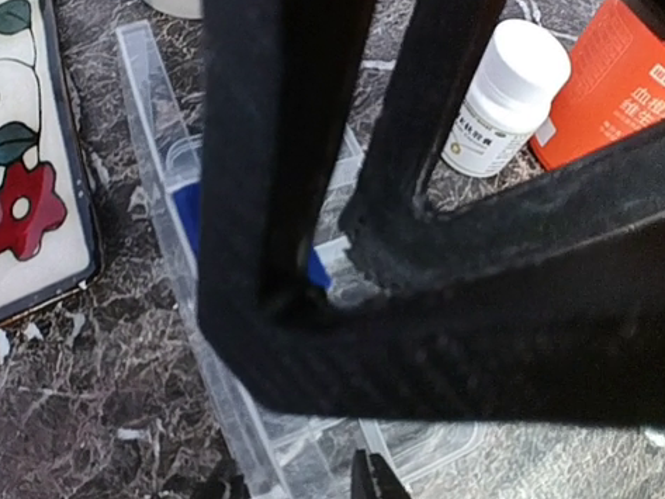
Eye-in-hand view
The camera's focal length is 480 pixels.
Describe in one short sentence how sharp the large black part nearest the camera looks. The large black part in the foreground looks blurry.
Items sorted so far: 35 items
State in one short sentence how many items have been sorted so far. So far, 35 items have been sorted.
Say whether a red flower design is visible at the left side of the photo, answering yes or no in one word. Yes
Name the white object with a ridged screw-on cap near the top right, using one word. Bottle
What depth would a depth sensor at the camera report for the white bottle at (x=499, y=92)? 0.148 m
